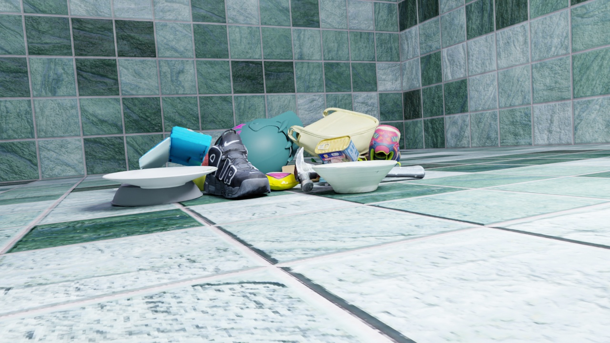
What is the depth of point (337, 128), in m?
1.19
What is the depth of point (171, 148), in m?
1.04
